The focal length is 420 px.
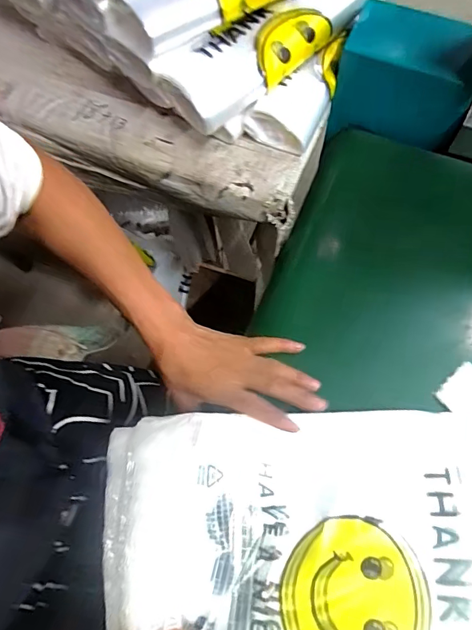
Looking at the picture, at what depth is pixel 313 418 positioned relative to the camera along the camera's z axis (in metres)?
0.407

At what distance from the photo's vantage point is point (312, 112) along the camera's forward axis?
535mm

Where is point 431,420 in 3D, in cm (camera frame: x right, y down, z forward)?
(18.8, 10.1, 40.0)

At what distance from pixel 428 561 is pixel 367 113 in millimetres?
530

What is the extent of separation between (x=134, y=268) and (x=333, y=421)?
0.798 feet

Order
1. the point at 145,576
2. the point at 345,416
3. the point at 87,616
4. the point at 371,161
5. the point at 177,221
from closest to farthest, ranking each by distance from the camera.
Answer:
1. the point at 145,576
2. the point at 345,416
3. the point at 87,616
4. the point at 371,161
5. the point at 177,221

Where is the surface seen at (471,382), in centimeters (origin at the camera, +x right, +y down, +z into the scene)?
(24.4, 6.9, 42.4)

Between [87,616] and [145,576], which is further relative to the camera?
[87,616]

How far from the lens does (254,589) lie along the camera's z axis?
0.362 metres

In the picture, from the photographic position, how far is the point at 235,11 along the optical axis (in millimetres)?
490

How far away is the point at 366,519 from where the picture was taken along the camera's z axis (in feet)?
1.204

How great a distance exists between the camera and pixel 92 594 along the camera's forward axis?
1.599ft

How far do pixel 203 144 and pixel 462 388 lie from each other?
1.391 feet

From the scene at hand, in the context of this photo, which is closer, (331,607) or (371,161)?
(331,607)

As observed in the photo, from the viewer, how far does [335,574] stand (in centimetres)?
35.7

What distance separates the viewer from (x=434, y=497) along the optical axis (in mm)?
367

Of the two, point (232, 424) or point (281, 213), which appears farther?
point (281, 213)

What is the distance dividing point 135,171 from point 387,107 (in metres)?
0.346

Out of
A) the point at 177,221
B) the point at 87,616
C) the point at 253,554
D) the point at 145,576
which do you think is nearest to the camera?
the point at 145,576

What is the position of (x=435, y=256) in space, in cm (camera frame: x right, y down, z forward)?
(24.9, -7.3, 50.8)

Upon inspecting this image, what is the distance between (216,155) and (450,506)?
46.3 centimetres

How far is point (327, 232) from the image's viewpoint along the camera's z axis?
0.543 m

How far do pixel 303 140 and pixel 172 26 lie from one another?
0.195 metres
